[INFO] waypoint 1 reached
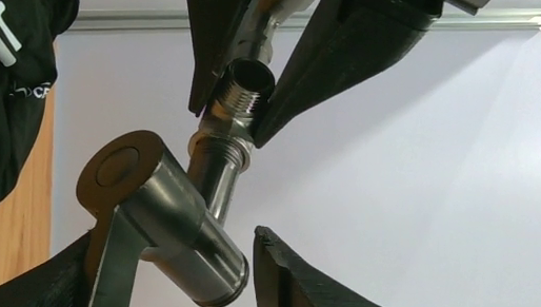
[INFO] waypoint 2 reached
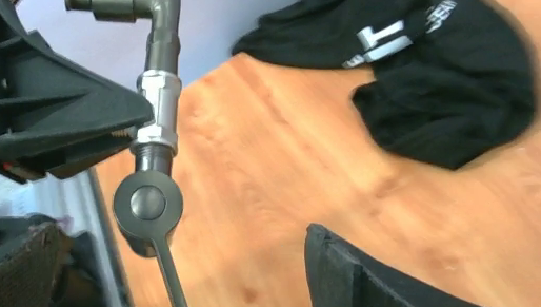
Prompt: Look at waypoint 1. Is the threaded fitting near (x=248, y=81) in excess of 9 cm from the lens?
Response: yes

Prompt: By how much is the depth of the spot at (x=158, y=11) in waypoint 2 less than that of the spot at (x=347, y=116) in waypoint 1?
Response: 60.4 cm

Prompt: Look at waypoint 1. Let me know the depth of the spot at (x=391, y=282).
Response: about 79.4 cm

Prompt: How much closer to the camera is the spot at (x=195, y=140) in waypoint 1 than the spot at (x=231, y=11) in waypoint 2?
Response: 50.1 cm

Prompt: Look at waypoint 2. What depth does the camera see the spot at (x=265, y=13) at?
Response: about 70.7 cm

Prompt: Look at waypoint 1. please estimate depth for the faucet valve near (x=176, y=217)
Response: about 12.8 cm

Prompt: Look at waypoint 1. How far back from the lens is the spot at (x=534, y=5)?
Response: about 94.7 cm

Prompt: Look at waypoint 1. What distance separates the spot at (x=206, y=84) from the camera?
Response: about 16.8 cm

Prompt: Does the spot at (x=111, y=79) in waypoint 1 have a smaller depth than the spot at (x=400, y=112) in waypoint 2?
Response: no

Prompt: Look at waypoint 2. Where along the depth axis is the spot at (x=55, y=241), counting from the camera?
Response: about 13.8 cm

